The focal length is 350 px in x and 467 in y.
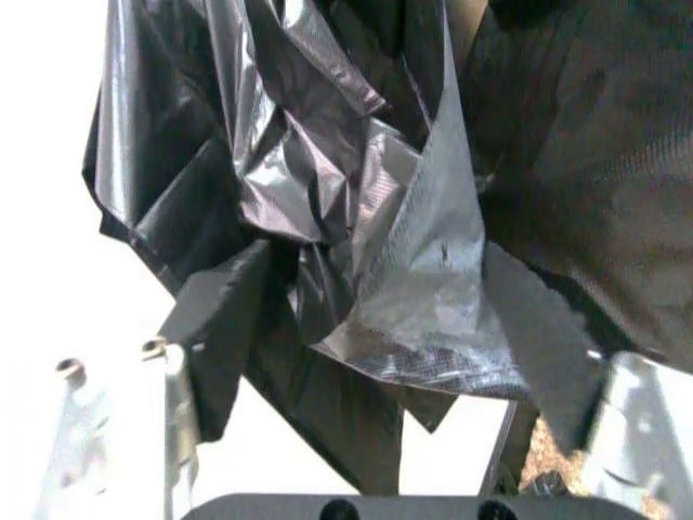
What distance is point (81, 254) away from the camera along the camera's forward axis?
0.218m

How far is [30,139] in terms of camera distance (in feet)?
0.681

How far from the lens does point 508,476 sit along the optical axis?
427mm

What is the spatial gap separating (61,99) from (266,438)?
223mm

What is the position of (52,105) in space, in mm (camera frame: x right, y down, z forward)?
(-182, -73, 214)

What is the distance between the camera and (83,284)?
217mm

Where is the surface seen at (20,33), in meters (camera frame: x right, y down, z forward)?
(-0.196, -0.104, 0.209)

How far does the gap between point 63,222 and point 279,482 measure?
0.205 meters

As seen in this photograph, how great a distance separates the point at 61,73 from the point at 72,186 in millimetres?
54

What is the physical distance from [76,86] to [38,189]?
0.180ft

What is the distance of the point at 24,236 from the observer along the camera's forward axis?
0.203m

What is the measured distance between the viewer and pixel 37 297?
8.04 inches

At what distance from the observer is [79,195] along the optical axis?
0.219 metres

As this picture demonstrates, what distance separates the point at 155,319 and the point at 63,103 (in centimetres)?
11.6

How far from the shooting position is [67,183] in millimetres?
216

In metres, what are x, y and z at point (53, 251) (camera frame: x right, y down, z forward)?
(-0.177, -0.005, 0.210)

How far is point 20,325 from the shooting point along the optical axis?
0.654 feet
